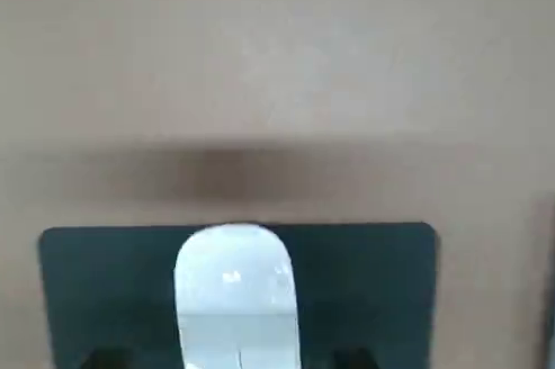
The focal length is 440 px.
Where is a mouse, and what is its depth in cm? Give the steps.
Location: (238, 329)
Edge pixels: (178, 332), (297, 321)
Size in the image = √((297 − 178)² + (332 − 321)²) = 120 px
Physical size ≈ 5.7 cm
Depth = focal length × physical size ÷ size in the image = 440 × 5.7 ÷ 120 = 20.9 cm
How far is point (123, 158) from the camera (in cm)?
21.6
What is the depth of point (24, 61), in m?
0.208
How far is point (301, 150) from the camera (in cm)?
21.3
